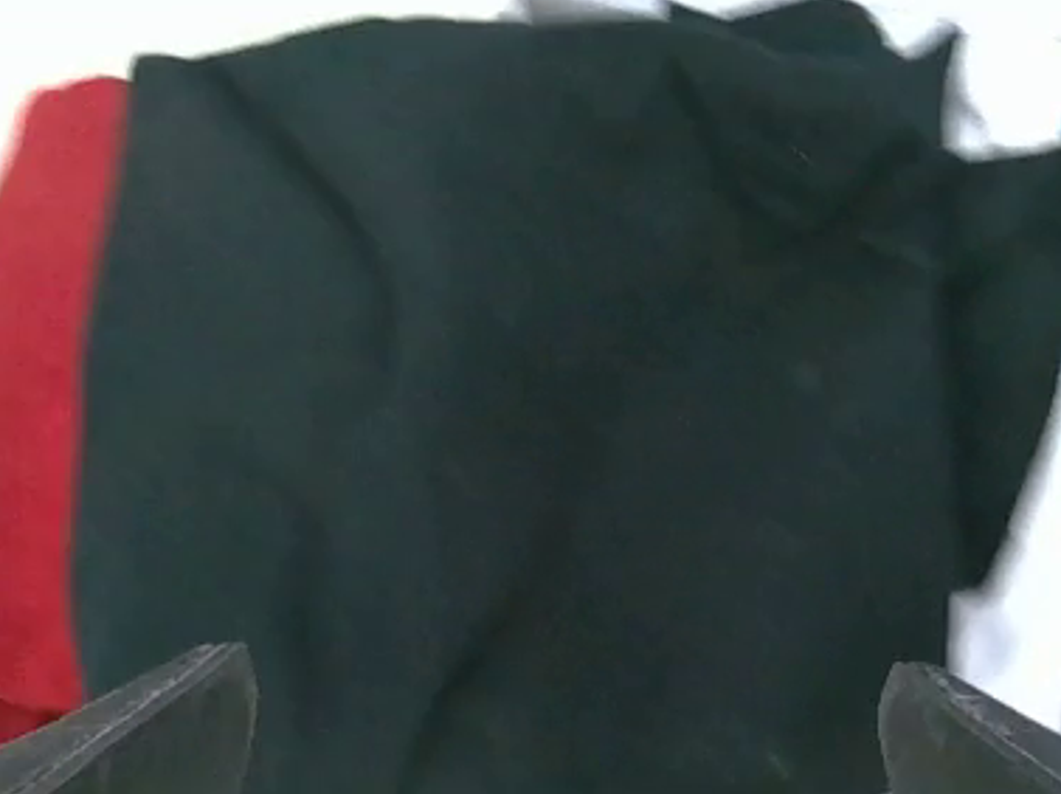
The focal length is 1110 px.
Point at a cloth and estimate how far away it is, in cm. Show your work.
Position in the image: (536, 370)
Edge pixels: (87, 428), (1049, 404)
Apparent size = sqrt((1049 - 87)^2 + (428 - 404)^2) = 962 px
Real size: about 22.5 cm
Distance = focal length * real size / apparent size = 1110 * 22.5 / 962 = 26.0 cm
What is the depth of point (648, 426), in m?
0.27
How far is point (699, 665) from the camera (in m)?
0.25
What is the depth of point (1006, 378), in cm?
25.3
